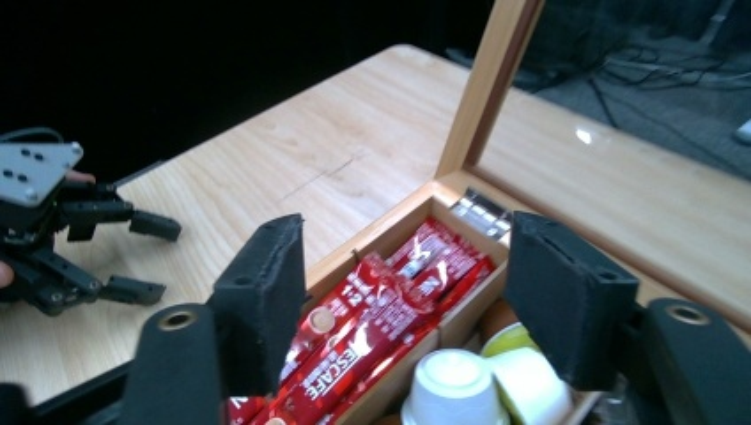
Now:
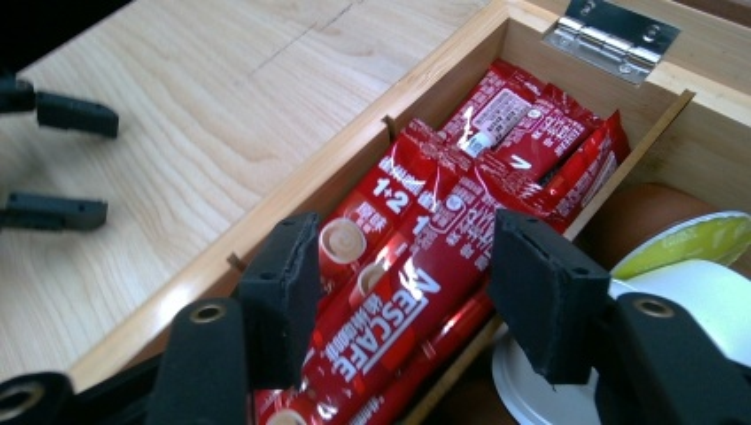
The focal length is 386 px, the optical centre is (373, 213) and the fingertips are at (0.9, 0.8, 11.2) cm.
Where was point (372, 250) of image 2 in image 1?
[337, 326]
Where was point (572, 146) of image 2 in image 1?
[464, 273]
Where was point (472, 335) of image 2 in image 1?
[388, 379]
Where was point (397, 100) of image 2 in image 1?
[362, 239]
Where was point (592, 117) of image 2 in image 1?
[478, 257]
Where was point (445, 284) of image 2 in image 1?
[372, 346]
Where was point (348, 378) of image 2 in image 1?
[313, 398]
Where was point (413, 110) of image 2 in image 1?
[371, 246]
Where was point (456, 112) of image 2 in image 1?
[400, 247]
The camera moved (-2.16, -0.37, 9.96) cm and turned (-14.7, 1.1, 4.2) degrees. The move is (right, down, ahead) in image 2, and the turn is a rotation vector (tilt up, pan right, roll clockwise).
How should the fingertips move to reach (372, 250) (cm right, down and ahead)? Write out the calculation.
Same point in image 1: (337, 326)
Lens distortion: small
Corrected for the turn = (337, 326) rotated by (14.7, -1.1, -4.2) degrees = (336, 227)
Disparity in x = 336 - 372 = -36 px
Pixels from centre = 336 - 373 = -37 px
Depth = (focal length * move right - pixels from centre * move ahead) / disparity = (386 * (-2.16) - (-37) * 9.96) / (-36) = (-833.76 - (-368.52)) / (-36) = -465.24 / (-36) = 12.9 cm
Right of the camera = (x - centre x) * depth / focal length = (372 - 373) * 12.9 / 386 = 0.0 cm
Down from the camera = (y - centre y) * depth / focal length = (250 - 213) * 12.9 / 386 = 1.2 cm
Offset = (right, down, depth) - fingertips = (0.0, 1.2, 12.9) - (0.9, 0.8, 11.2) = (-0.9, 0.4, 1.7) cm
Would closing now pinch that exact spot? maybe
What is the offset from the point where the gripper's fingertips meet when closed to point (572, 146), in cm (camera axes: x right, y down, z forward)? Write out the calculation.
Same point in image 1: (464, 273)
Lens distortion: small
Corrected for the turn = (464, 273) rotated by (14.7, -1.1, -4.2) degrees = (456, 167)
Disparity in x = 456 - 572 = -116 px
Pixels from centre = 456 - 373 = 83 px
Depth = (focal length * move right - pixels from centre * move ahead) / disparity = (386 * (-2.16) - 83 * 9.96) / (-116) = (-833.76 - 826.68) / (-116) = -1660.44 / (-116) = 14.3 cm
Right of the camera = (x - centre x) * depth / focal length = (572 - 373) * 14.3 / 386 = 7.4 cm
Down from the camera = (y - centre y) * depth / focal length = (146 - 213) * 14.3 / 386 = -2.5 cm
Offset = (right, down, depth) - fingertips = (7.4, -2.5, 14.3) - (0.9, 0.8, 11.2) = (6.5, -3.3, 3.1) cm
Would closing now pinch that exact spot? no
